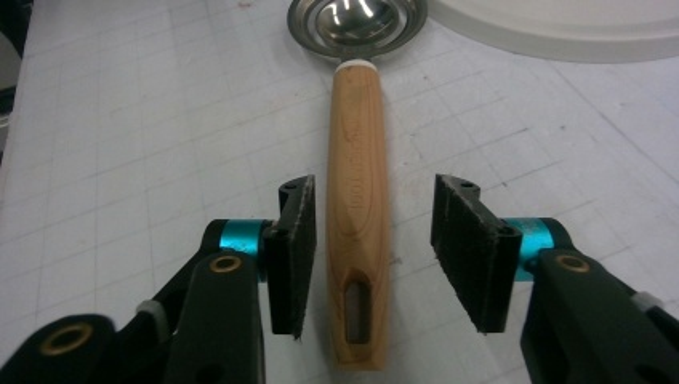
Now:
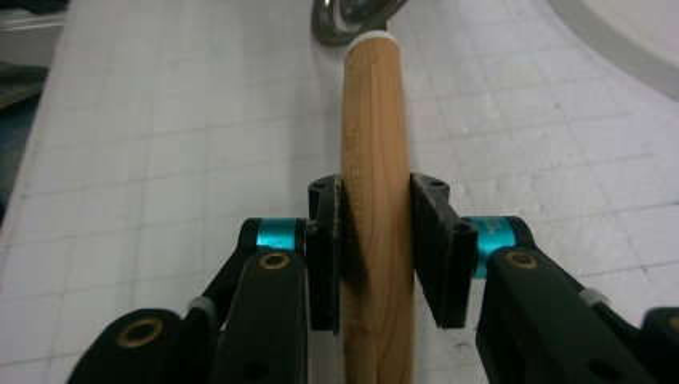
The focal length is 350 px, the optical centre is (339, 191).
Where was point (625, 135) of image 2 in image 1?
[480, 87]
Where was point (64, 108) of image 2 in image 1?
[21, 169]
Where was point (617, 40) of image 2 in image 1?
[461, 18]
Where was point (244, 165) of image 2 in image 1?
[177, 179]
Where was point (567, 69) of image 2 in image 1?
[431, 48]
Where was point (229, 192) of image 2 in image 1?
[168, 203]
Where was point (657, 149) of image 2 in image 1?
[506, 93]
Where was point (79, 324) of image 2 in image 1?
hidden
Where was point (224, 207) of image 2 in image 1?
[165, 215]
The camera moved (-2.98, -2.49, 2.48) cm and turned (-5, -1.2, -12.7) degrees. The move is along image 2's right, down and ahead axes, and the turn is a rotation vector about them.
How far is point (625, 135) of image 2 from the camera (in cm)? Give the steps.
Same point in image 1: (480, 87)
Lens distortion: small
Corrected for the turn = (480, 87) rotated by (5, 1.2, 12.7) degrees = (516, 88)
Parallax in x = 516 − 625 = -109 px
Pixels from centre = 516 − 339 = 177 px
Depth = (focal length × move right − pixels from centre × move ahead) ÷ parallax = (350 × (-2.98) − 177 × 2.48) ÷ (-109) = (-1043 − 438.96) ÷ (-109) = -1481.96 ÷ (-109) = 13.6 cm
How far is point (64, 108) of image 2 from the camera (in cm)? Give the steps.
Same point in image 1: (21, 169)
Lens distortion: small
Corrected for the turn = (21, 169) rotated by (5, 1.2, 12.7) degrees = (44, 70)
Parallax in y = 70 − 108 = -38 px
Pixels from centre = 70 − 191 = -121 px
Depth = (focal length × move down − pixels from centre × move ahead) ÷ parallax = (350 × (-2.49) − (-121) × 2.48) ÷ (-38) = (-871.5 − (-300.08)) ÷ (-38) = -571.42 ÷ (-38) = 15.0 cm
